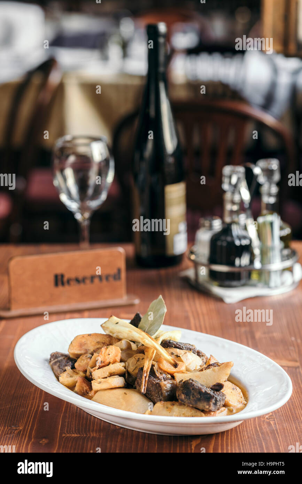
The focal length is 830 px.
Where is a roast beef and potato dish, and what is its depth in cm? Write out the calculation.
Position in the image: (146, 369)
Opposite edges: (52, 353), (241, 391)
Span in pixels = √((241 - 52)² + (391 - 353)²) = 193 px
Physical span ≈ 17.8 cm
Depth = focal length × physical span / span in pixels = 830 × 17.8 / 193 = 76.5 cm
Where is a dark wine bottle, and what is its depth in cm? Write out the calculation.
Position in the image: (157, 168)
Opposite edges: (156, 24), (160, 265)
Span in pixels = √((160 - 156)² + (265 - 24)²) = 241 px
Physical span ≈ 33.8 cm
Depth = focal length × physical span / span in pixels = 830 × 33.8 / 241 = 116.4 cm
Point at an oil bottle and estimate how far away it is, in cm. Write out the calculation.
Position in the image: (231, 234)
Opposite edges: (229, 286), (233, 165)
Span in pixels = √((233 - 229)² + (286 - 165)²) = 121 px
Physical span ≈ 15.3 cm
Depth = focal length × physical span / span in pixels = 830 × 15.3 / 121 = 105.0 cm
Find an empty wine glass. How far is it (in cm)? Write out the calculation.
Position in the image: (83, 177)
Opposite edges: (80, 136), (84, 247)
Span in pixels = √((84 - 80)² + (247 - 136)²) = 111 px
Physical span ≈ 14.6 cm
Depth = focal length × physical span / span in pixels = 830 × 14.6 / 111 = 109.2 cm
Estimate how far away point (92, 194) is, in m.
1.088
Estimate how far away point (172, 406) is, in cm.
72.7
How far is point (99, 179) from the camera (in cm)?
108.6
